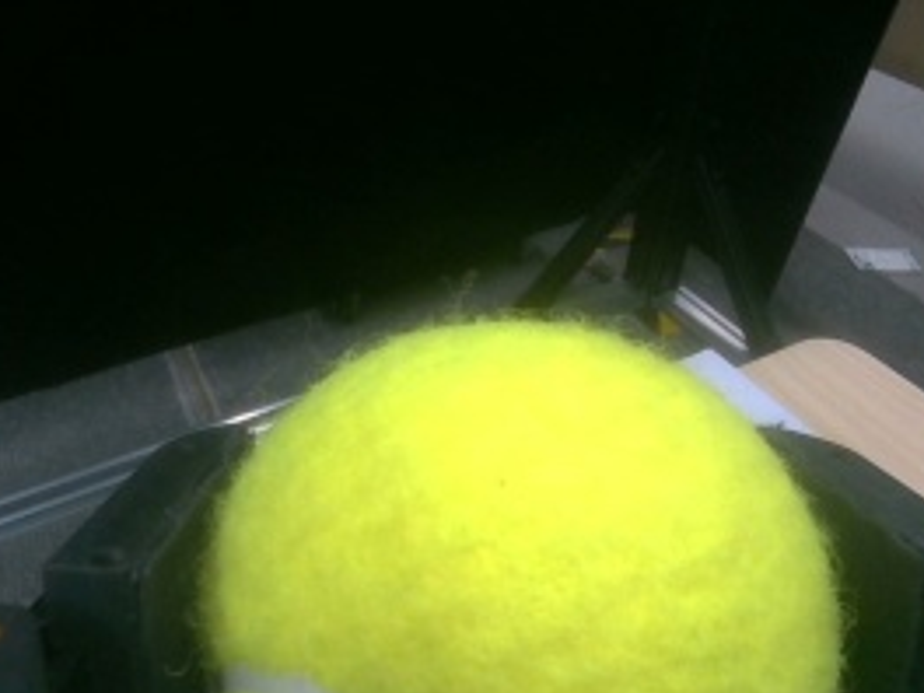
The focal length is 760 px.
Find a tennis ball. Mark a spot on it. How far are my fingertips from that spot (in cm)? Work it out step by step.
Where the fingertips would meet: at (490, 463), depth: about 11.2 cm
Tennis ball: at (519, 603), depth: about 6.0 cm
Ahead = object depth - fingertip depth = 6.0 - 11.2 = -5.2 cm
Right of the fingertips: about -0.2 cm
Down from the fingertips: about 0.8 cm
Distance = sqrt(ahead^2 + right^2 + down^2) = sqrt((-5.2)^2 + (-0.2)^2 + 0.8^2) = 5.3 cm
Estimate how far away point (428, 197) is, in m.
1.241
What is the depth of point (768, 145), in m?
1.176
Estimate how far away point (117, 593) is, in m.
0.066
